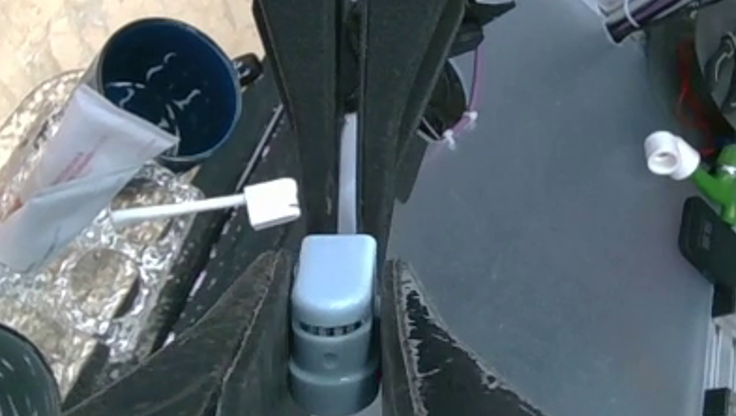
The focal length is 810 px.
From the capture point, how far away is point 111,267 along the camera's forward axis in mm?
424

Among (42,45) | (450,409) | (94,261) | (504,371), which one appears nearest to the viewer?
(450,409)

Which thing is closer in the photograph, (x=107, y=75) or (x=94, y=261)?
(x=94, y=261)

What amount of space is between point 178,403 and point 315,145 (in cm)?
7.4

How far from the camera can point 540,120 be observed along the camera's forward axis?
0.781 metres

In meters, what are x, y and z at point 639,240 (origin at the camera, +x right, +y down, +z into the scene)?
(0.273, 0.032, 0.814)

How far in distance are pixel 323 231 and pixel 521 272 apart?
0.569m

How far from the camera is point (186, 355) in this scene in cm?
9.8

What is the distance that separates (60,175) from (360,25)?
299mm

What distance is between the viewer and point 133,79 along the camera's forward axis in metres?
0.496

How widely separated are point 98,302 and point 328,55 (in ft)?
1.028

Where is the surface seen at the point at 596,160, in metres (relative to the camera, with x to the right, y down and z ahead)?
(0.231, -0.049, 0.812)

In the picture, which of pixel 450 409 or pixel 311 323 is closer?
pixel 450 409

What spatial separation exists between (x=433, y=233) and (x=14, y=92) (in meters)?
0.330

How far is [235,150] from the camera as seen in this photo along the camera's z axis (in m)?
0.581

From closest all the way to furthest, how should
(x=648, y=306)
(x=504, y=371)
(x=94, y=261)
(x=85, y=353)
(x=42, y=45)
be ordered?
(x=94, y=261)
(x=85, y=353)
(x=42, y=45)
(x=504, y=371)
(x=648, y=306)

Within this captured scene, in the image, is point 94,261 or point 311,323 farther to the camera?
point 94,261

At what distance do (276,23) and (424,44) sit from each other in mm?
27

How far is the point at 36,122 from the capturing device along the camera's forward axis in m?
0.503

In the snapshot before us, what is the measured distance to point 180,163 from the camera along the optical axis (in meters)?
0.460

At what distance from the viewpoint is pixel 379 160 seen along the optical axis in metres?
0.152

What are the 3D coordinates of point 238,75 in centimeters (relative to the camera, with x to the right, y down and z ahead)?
(-8.0, -8.2, 49.4)

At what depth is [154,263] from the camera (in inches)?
17.25
